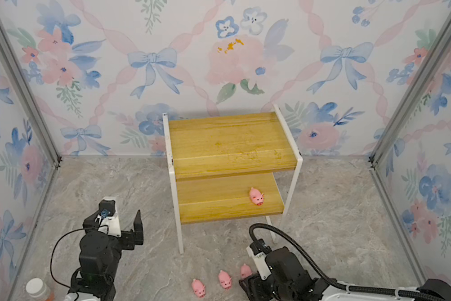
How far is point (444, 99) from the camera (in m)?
0.93
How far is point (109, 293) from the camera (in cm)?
67.6
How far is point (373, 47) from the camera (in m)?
0.94
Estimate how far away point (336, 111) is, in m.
1.12
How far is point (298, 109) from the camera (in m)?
1.11
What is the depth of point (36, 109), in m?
1.08
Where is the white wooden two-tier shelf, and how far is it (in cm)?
(233, 168), 74.9 cm
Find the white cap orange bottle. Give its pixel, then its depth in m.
(36, 288), 0.835 m
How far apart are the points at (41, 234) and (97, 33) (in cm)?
61.3
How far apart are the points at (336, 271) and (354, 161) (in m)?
0.46
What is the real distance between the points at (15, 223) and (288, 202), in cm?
80.1
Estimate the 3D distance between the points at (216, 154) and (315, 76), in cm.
47.5
